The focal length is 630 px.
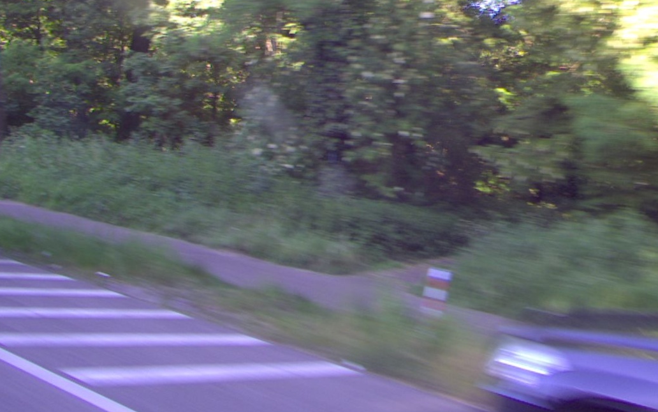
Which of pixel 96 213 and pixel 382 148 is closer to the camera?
pixel 382 148

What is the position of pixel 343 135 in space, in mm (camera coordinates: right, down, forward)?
(359, -1489, 13878)

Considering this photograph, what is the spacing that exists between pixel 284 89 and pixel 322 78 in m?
1.23

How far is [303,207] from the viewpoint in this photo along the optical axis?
41.8 ft

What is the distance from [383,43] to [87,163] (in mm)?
8106

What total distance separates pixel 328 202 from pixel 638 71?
647 centimetres

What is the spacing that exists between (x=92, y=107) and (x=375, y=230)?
17.5 m

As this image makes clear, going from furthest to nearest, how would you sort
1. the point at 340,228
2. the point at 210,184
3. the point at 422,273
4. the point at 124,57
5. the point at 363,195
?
the point at 124,57, the point at 363,195, the point at 210,184, the point at 340,228, the point at 422,273

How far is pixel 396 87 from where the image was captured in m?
14.5

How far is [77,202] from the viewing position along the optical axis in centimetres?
1493

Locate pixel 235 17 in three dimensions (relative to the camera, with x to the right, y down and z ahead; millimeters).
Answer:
(-1738, -3423, 12146)

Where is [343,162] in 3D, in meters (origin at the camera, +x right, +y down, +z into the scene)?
(0.37, -0.93, 14.23)

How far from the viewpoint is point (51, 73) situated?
21.9 meters

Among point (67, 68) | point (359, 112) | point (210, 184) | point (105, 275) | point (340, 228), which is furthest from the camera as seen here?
point (67, 68)

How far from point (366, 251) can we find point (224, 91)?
414 inches

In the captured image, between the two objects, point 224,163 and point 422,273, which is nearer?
point 422,273

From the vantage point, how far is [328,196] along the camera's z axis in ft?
47.2

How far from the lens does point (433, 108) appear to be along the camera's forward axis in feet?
43.9

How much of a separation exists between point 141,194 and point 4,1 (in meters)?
14.4

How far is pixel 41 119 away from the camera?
20.8 meters

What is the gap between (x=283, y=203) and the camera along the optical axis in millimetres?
12579

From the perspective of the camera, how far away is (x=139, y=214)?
1352 centimetres

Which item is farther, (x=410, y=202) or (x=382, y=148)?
(x=410, y=202)
